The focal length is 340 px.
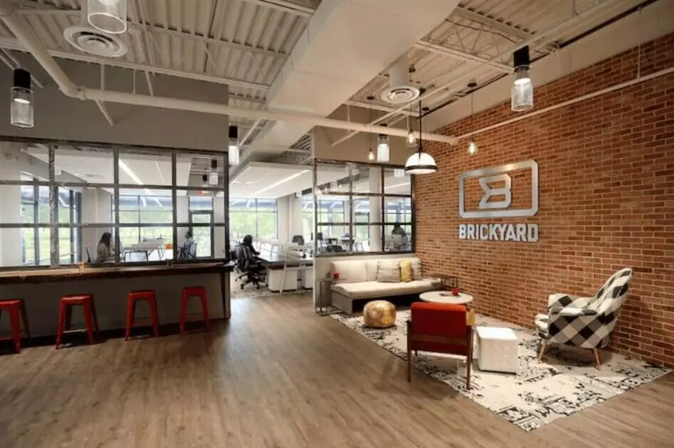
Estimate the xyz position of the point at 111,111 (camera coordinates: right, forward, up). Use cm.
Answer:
(-333, 496, 165)

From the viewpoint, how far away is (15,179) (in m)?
4.56

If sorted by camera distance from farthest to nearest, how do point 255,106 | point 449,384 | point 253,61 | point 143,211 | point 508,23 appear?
point 143,211
point 255,106
point 253,61
point 508,23
point 449,384

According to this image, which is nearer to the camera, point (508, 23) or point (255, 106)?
point (508, 23)

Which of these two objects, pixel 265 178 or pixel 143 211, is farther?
pixel 143 211

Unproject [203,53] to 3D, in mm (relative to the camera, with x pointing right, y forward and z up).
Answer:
(-1769, 4497, 2258)

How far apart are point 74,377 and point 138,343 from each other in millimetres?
1036

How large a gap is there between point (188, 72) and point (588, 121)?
4911mm

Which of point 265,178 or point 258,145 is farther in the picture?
point 265,178

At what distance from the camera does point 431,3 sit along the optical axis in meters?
2.58

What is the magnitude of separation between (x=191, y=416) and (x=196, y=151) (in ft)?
13.2

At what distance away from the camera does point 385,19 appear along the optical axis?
2.76 metres

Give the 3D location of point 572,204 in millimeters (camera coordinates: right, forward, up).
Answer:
(3028, 4429, 244)

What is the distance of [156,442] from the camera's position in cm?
235

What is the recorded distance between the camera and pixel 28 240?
206 inches

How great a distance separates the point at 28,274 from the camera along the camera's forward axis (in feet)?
13.7

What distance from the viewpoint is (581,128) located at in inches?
171

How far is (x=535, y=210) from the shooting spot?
486cm

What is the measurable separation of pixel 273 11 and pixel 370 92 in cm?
240

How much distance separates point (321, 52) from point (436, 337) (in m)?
2.94

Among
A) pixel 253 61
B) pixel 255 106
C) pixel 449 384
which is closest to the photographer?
pixel 449 384

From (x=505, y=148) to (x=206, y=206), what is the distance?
231 inches

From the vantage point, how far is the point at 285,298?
7.17 m
